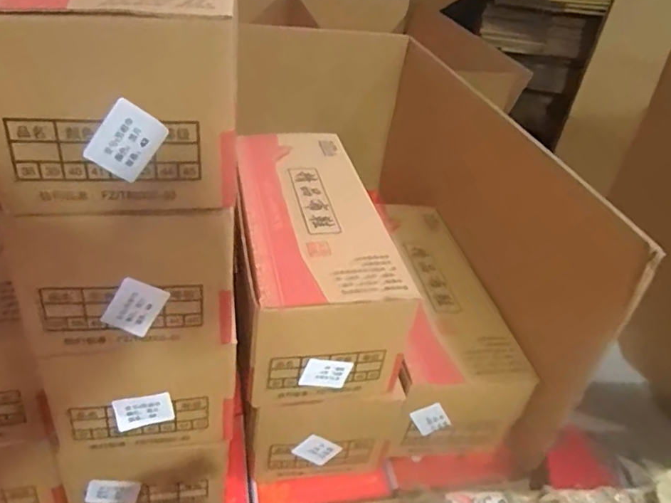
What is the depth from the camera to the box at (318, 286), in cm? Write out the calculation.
Edge pixels: (315, 132), (327, 399)
Physical size across the view ≈ 27.4 cm
Size in pixels = √((327 − 315)² + (399 − 132)²) = 267 px
Focal length ≈ 540 px
Distance = focal length × physical size ÷ size in pixels = 540 × 27.4 ÷ 267 = 55.4 cm
